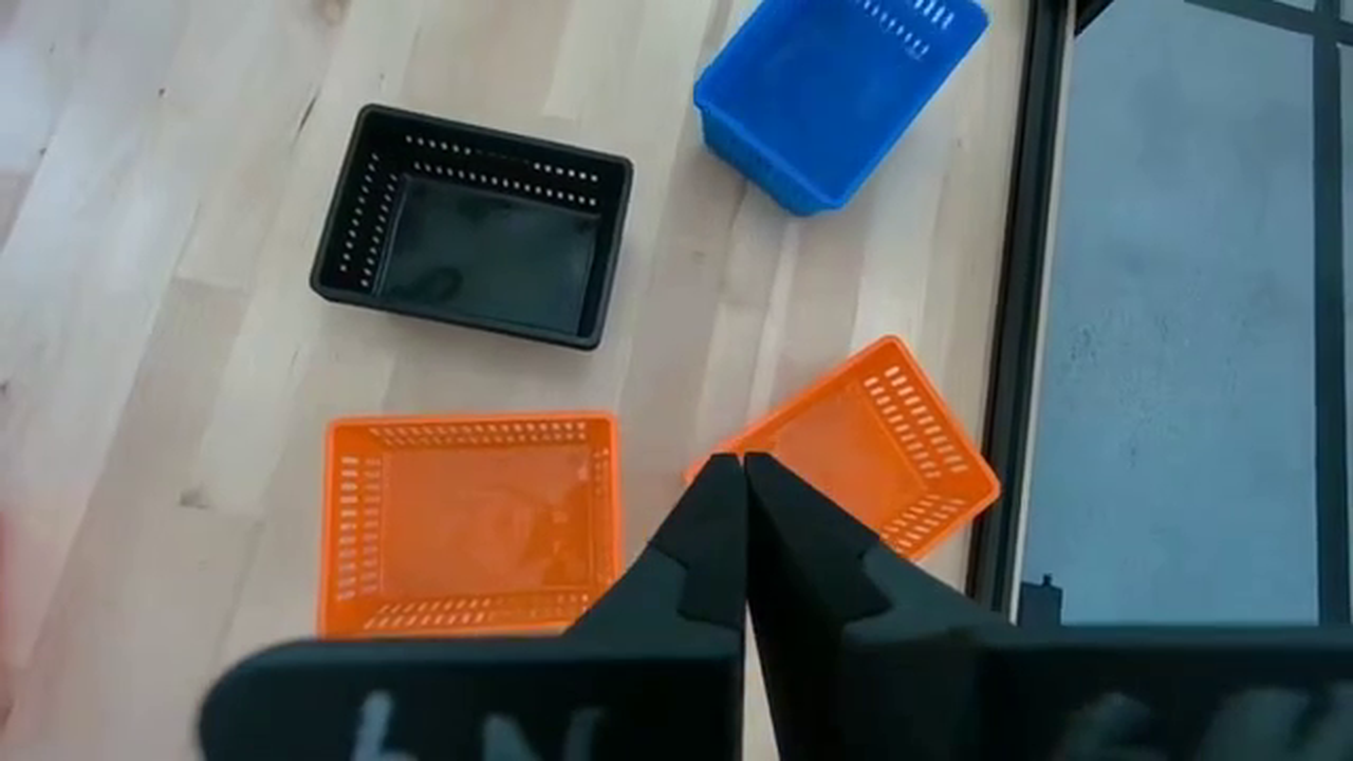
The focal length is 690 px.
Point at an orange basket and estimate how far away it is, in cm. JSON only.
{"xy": [472, 499], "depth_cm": 40.7}
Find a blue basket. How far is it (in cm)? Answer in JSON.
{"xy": [814, 87], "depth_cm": 46.9}
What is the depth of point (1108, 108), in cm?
144.6
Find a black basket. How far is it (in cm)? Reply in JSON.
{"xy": [476, 212], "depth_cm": 44.2}
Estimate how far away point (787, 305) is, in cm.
46.6
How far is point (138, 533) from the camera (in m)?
0.389
